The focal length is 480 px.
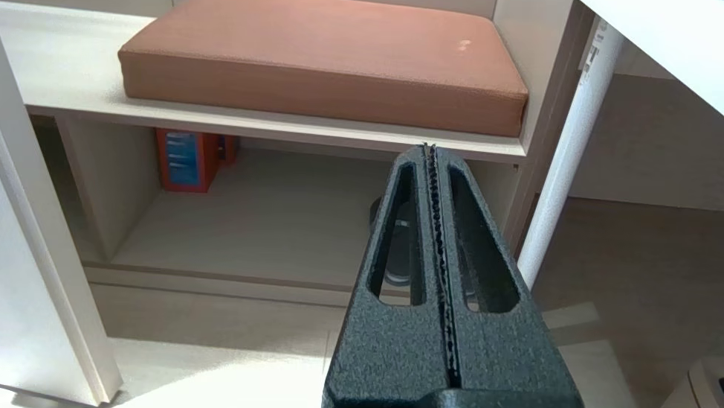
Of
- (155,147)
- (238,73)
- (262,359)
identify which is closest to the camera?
(238,73)

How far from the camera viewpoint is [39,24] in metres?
1.090

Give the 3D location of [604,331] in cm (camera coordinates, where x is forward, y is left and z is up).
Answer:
(104.8, -53.3, -27.9)

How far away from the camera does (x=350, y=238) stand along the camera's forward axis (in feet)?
3.729

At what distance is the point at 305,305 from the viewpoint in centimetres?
105.6

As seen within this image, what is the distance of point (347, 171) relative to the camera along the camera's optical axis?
4.325ft

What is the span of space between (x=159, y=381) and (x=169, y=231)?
1.113 feet

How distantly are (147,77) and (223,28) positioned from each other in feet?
0.564

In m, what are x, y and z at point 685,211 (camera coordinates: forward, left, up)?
(1.426, -0.984, -0.024)

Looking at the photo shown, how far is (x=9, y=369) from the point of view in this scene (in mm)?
833

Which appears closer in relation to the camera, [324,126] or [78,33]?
[324,126]

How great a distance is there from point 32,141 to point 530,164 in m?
0.710

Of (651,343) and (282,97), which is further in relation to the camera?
(651,343)

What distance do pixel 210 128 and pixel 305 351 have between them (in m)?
0.466

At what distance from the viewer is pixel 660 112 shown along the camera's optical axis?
1.277 meters

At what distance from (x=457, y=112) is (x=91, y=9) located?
960 millimetres

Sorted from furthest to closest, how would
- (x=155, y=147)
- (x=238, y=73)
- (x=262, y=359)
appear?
(x=155, y=147) → (x=262, y=359) → (x=238, y=73)

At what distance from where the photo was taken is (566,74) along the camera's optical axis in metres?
0.707

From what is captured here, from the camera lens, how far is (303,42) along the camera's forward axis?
34.52 inches

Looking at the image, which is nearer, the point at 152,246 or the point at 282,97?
the point at 282,97

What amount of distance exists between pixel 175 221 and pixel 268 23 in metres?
0.497

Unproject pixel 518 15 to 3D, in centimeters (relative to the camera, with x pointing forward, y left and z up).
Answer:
(92.5, -30.8, 37.1)

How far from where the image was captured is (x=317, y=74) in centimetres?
79.6
